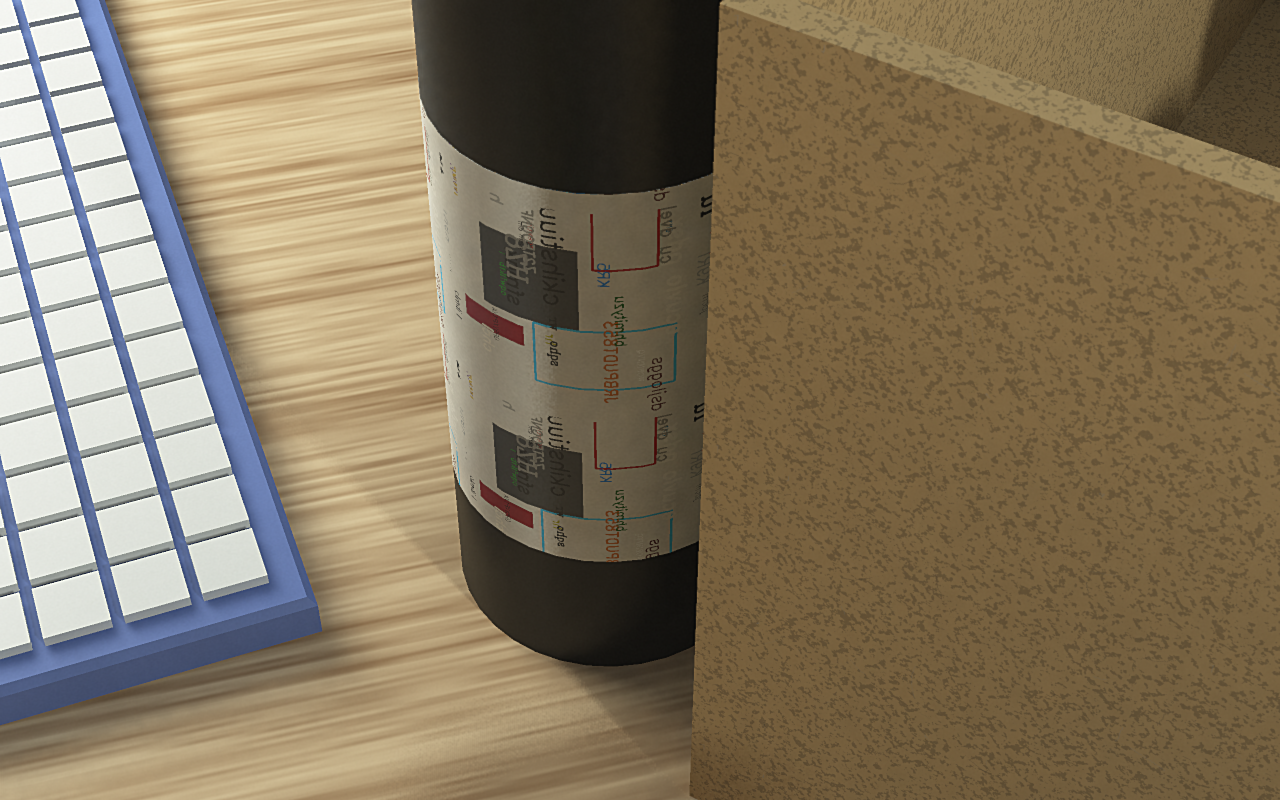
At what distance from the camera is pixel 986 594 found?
377mm

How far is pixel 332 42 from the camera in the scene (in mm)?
680

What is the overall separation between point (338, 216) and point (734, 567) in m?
0.25

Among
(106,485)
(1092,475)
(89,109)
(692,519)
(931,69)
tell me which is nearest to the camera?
(931,69)

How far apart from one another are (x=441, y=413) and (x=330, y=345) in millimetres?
42

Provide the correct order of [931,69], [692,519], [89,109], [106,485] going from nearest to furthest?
[931,69] → [692,519] → [106,485] → [89,109]

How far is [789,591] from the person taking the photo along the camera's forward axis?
1.341ft

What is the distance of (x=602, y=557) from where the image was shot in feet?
1.56

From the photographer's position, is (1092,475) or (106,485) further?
(106,485)

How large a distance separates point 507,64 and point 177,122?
297 millimetres

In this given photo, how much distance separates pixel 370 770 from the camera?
48.4 centimetres

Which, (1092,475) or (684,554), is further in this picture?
(684,554)

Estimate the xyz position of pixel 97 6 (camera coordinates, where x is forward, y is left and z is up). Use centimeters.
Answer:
(67.0, 17.5, 12.7)

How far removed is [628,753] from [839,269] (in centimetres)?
18.1

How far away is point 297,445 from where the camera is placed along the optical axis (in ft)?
1.82

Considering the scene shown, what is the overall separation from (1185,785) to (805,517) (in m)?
0.09

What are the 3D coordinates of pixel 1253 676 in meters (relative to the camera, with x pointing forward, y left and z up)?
(0.353, -0.104, -0.047)

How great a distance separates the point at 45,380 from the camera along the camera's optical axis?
548mm

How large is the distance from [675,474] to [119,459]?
6.16 inches

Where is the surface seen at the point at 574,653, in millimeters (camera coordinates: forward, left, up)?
(503, 16, -61)

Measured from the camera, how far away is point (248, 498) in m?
0.52

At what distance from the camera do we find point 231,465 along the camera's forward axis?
0.53 meters

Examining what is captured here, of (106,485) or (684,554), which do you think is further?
(106,485)
